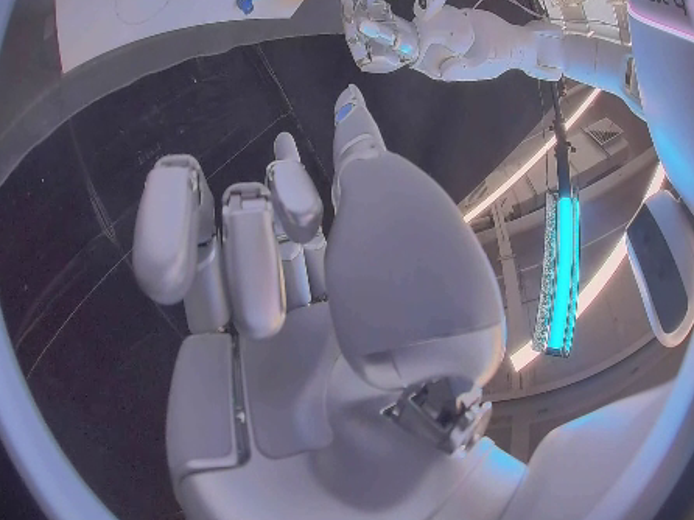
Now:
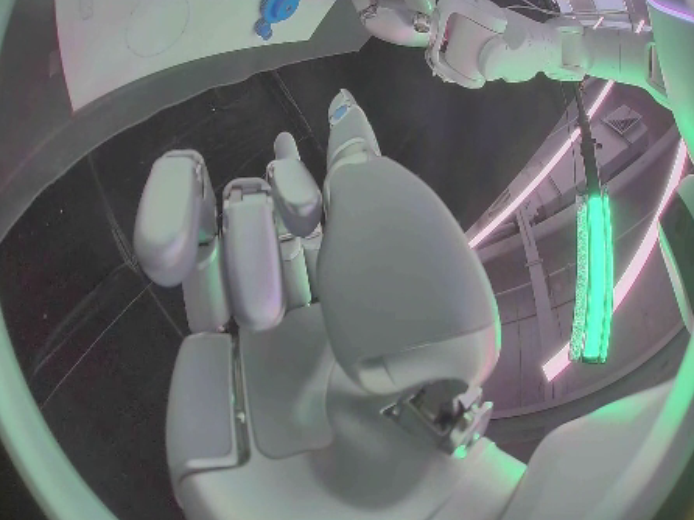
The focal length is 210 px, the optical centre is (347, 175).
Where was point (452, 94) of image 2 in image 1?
[432, 84]
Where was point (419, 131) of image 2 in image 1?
[398, 117]
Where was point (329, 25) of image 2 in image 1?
[311, 5]
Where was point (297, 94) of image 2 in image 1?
[280, 71]
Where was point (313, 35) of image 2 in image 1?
[295, 13]
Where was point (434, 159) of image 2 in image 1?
[412, 146]
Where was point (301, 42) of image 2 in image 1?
[282, 20]
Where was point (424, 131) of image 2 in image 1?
[402, 118]
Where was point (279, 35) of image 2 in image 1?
[260, 10]
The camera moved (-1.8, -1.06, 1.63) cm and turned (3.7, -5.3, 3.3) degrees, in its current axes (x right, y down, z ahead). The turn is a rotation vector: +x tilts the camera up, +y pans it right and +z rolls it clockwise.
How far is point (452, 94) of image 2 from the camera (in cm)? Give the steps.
In image 1: (432, 84)
Lens distortion: too large to triangulate
Depth by eye ≈ 96.0 cm
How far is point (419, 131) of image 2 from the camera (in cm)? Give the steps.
In image 1: (398, 117)
Lens distortion: too large to triangulate
Depth by eye ≈ 104.4 cm
